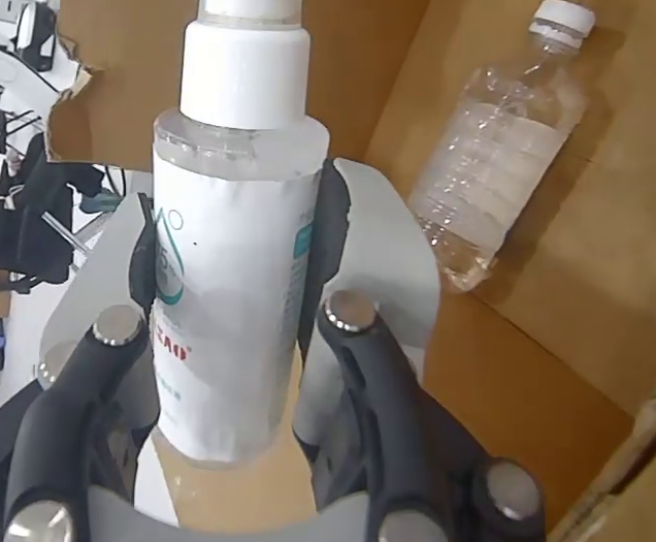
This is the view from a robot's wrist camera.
What's the z-distance of the spot at 506,282 from the camera? Use centimetres. A rough figure will do. Digits only.
35
Distance between the spot at 534,256 and the spot at 439,376 please
Use centimetres. A rough figure will do. Digits only.
12
whats closer to the camera the spot at 298,180 or the spot at 534,256
spot at 298,180
